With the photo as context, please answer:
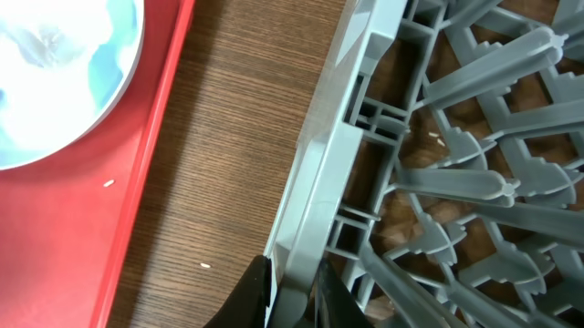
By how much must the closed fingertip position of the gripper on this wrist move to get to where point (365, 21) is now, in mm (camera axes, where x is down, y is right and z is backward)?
(-82, 25, -3)

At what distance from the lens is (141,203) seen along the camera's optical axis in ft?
0.616

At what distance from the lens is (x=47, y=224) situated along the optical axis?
185 mm

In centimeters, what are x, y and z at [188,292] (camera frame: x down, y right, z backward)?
(8.3, -6.4, -18.8)

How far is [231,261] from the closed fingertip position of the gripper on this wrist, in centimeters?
10.5

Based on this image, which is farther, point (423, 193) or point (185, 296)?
point (185, 296)

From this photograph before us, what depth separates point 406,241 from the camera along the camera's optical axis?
188 millimetres

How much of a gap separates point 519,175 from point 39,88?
295 millimetres

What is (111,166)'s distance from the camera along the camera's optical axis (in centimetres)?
18.5

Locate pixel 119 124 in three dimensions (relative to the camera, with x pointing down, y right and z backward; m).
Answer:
(-0.025, -0.107, -0.186)

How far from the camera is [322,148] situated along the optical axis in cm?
9.7

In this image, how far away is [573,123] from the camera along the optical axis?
144 millimetres

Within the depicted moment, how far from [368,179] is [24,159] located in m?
0.204

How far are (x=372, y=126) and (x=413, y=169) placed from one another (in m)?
0.035

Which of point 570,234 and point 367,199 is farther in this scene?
point 367,199

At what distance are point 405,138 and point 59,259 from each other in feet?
0.761

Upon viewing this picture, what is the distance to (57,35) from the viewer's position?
18.0 cm

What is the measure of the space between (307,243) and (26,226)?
19.5cm

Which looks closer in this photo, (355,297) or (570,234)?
(570,234)

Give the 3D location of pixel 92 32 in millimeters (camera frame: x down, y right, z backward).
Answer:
(-79, -119, -177)

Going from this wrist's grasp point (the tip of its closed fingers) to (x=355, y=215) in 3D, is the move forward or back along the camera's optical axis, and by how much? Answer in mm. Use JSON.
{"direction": "forward", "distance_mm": 88}

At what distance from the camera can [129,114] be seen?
18.6 cm

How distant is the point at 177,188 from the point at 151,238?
0.036m

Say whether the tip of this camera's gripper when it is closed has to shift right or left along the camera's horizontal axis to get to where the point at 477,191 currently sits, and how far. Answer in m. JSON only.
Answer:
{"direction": "right", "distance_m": 0.079}

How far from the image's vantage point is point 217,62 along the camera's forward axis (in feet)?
0.623
